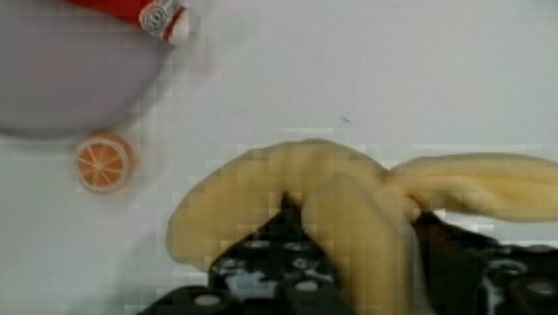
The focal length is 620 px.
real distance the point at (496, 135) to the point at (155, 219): 12.5 in
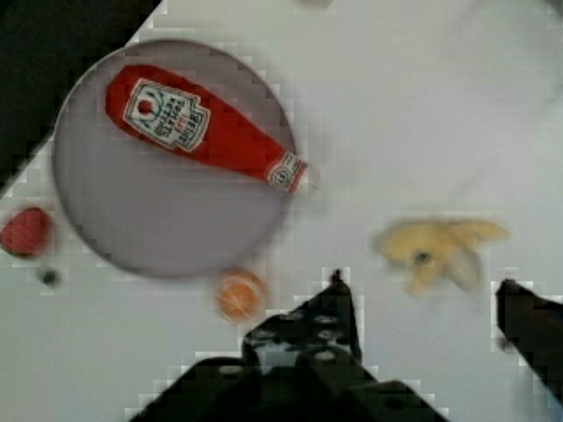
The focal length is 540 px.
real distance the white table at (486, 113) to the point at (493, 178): 2.7 in
